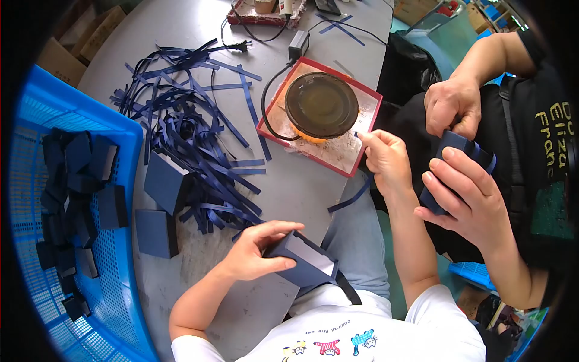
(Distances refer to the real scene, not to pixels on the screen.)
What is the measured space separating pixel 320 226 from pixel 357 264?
16.9 cm

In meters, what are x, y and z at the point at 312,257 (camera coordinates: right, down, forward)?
(0.022, 0.105, 0.258)

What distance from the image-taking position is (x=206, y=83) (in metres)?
0.328

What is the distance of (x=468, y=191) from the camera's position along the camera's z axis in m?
0.122

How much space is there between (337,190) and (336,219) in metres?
0.120

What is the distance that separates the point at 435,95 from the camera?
0.507 ft

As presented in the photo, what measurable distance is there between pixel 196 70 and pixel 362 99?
0.390 meters

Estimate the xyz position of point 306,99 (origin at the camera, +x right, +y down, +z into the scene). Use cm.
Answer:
(1.4, -13.0, 26.5)

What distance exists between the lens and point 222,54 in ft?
1.115

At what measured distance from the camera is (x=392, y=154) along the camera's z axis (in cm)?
23.6

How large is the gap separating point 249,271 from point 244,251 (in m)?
0.030

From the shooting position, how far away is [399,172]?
0.234 m

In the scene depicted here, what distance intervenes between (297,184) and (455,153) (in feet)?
0.853

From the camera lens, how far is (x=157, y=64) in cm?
32.0

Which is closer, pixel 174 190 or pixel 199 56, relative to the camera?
pixel 174 190

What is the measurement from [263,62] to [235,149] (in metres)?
0.208

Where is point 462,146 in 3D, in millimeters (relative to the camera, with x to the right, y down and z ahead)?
(168, -39, 131)

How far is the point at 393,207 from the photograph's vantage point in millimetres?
266

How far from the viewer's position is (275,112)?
0.336 m
